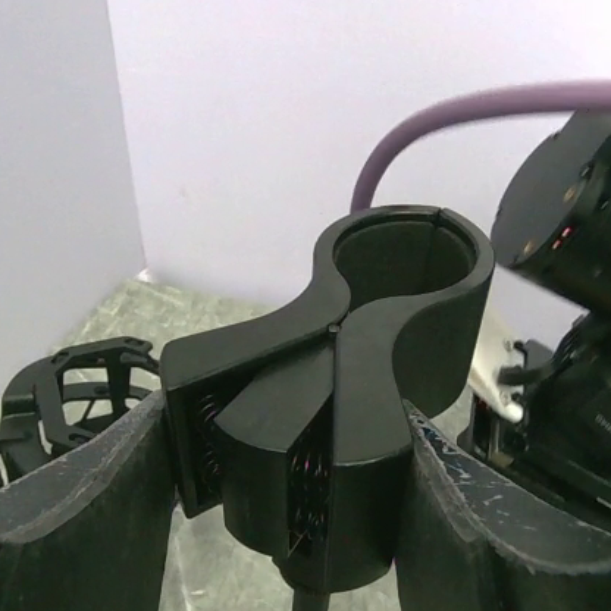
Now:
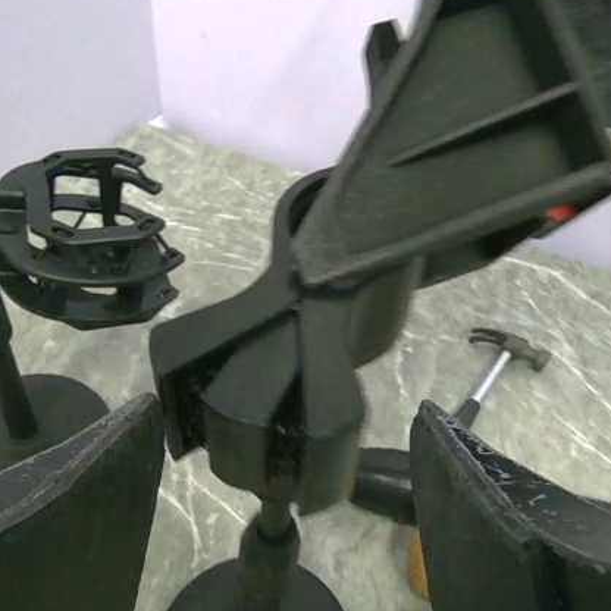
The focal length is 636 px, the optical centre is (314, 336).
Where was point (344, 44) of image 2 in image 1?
[319, 190]
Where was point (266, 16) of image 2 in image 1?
[242, 172]
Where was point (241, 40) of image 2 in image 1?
[220, 194]
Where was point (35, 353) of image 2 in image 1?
hidden
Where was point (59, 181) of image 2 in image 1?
[67, 375]
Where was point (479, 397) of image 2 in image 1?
hidden
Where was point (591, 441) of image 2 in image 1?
out of view
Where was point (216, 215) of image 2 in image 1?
hidden
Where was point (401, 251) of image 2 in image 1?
moved
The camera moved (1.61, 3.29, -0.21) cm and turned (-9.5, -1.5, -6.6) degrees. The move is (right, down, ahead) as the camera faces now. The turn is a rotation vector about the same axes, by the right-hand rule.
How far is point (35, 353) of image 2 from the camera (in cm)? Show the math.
Match in image 1: hidden, so can't triangulate
Depth ≈ 48.0 cm
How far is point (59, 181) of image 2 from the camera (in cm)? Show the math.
Match in image 1: (67, 375)
Lens distortion: small
With the camera's turn undone = (67, 375) rotated by (9.5, 1.5, 6.6) degrees = (88, 242)
Disparity in y = 242 − 181 = 61 px
Pixels from centre = 242 − 336 = -94 px
Depth = (focal length × move down − pixels from centre × move ahead) / disparity = (636 × 3.29 − (-94) × (-0.21)) / 61 = (2092.44 − 19.74) / 61 = 2072.7 / 61 = 34.0 cm
